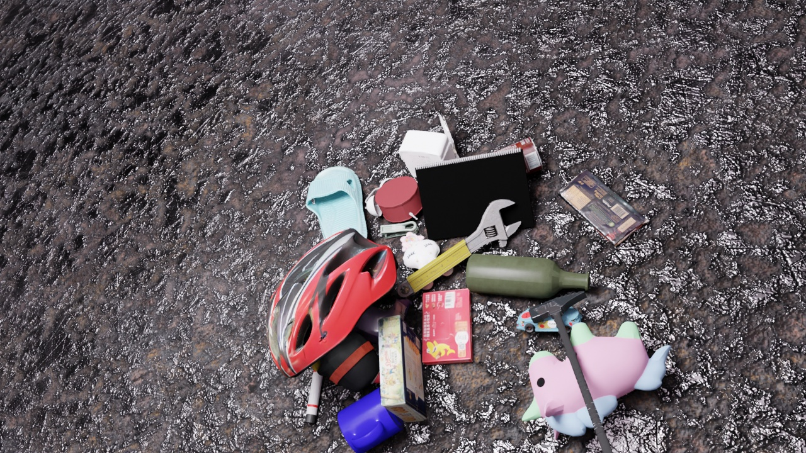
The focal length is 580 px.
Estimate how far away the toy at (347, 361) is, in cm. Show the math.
Endpoints: (325, 378), (369, 340)
Actual size ≈ 10.5 cm
Apparent size = √((369 − 325)² + (378 − 340)²) = 58 px
Depth = focal length × actual size ÷ apparent size = 580 × 10.5 ÷ 58 = 105.0 cm
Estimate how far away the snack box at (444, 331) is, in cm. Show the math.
Endpoints: (447, 290), (447, 363)
Actual size ≈ 13.3 cm
Apparent size = 363 − 290 = 73 px
Depth = focal length × actual size ÷ apparent size = 580 × 13.3 ÷ 73 = 105.7 cm
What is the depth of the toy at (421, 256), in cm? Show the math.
Endpoints: (420, 234), (420, 287)
Actual size ≈ 10.3 cm
Apparent size = 287 − 234 = 53 px
Depth = focal length × actual size ÷ apparent size = 580 × 10.3 ÷ 53 = 112.7 cm
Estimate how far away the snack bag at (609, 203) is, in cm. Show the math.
Endpoints: (569, 181), (632, 233)
Actual size ≈ 14.8 cm
Apparent size = √((632 − 569)² + (233 − 181)²) = 82 px
Depth = focal length × actual size ÷ apparent size = 580 × 14.8 ÷ 82 = 104.7 cm
